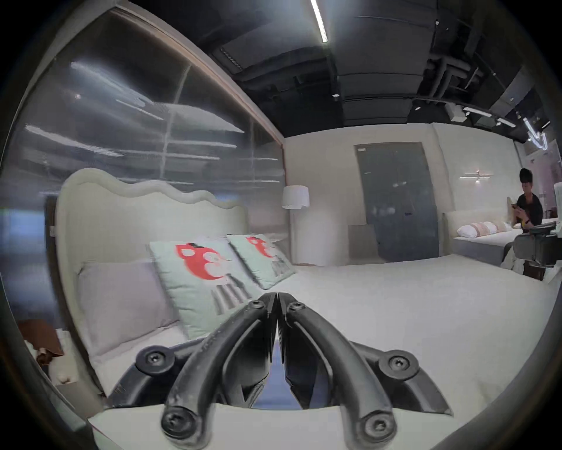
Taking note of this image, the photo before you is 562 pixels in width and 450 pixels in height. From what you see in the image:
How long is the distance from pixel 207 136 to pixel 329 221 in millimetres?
2295

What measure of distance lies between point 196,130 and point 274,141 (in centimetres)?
200.4

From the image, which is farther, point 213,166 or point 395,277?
point 213,166

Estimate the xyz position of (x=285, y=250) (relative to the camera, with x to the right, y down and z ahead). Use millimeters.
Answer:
(67, 433, 2751)

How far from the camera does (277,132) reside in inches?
111.03

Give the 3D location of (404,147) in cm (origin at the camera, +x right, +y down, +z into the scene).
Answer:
(230.7, -145.3, 235.5)

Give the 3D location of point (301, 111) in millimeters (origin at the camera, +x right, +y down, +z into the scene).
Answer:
(427, -2486, 3087)

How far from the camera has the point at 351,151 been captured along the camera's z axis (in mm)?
2731

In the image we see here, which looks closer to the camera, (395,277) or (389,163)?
(395,277)

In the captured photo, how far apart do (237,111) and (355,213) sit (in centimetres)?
242.2

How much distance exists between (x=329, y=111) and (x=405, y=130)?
1.614 meters

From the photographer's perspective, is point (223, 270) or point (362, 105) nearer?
point (223, 270)

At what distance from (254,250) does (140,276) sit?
669 mm

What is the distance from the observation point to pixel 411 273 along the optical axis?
31.18 inches

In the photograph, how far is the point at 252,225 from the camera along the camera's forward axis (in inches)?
73.71

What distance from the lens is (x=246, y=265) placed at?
0.960 meters

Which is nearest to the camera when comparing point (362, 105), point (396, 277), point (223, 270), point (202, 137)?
point (223, 270)

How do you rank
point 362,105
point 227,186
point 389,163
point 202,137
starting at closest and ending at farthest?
point 202,137, point 227,186, point 362,105, point 389,163

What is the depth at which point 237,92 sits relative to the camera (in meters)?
1.658

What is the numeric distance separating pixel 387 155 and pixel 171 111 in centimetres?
322.6

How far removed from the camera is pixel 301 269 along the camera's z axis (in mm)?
1319

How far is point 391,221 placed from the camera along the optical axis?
2.477 m

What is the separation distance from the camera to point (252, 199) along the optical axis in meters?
1.946
